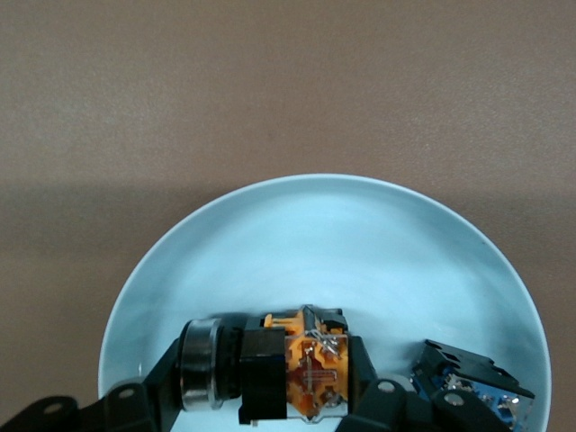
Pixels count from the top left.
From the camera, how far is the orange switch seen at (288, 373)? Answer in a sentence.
Relative to the camera, the orange switch seen at (288, 373) sits at a depth of 5.1 inches.
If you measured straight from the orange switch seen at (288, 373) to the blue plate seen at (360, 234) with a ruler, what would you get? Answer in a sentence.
Measured in 3D, the distance from the orange switch seen at (288, 373) to the blue plate seen at (360, 234) is 2.5 inches.
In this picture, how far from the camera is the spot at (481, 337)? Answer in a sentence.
Looking through the camera, the spot at (481, 337) is about 6.0 inches away.
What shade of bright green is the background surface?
The background surface is not green; it is a plain brown or tan.
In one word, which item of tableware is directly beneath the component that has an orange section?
Plate
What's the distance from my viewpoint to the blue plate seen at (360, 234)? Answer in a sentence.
The blue plate seen at (360, 234) is at a depth of 5.9 inches.
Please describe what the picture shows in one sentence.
The picture shows a pale blue round plate on a plain brown surface, with black gripper fingers, a black component with an orange section, and a black-and-blue component in front of or on it.
